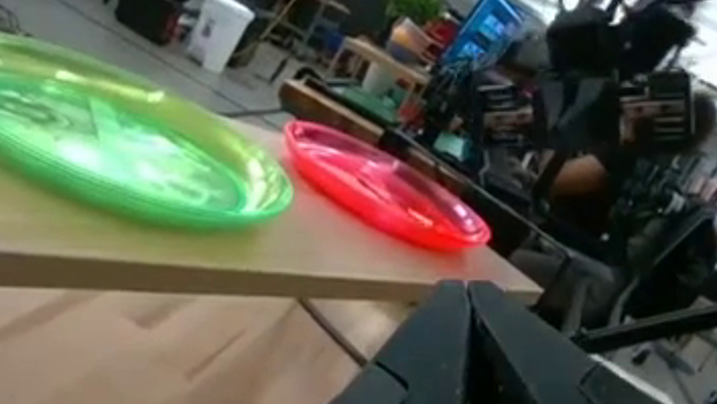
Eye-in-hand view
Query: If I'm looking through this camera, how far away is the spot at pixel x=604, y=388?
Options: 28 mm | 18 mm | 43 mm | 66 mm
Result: 66 mm
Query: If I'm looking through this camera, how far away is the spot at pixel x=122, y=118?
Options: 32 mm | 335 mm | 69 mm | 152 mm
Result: 335 mm
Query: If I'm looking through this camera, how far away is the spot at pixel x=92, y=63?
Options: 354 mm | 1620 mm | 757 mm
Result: 354 mm
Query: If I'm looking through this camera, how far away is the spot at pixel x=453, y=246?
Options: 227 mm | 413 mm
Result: 413 mm
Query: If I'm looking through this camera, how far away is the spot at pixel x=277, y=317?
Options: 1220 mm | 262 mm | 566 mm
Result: 566 mm
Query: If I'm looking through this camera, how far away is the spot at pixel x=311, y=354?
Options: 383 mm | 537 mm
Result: 537 mm
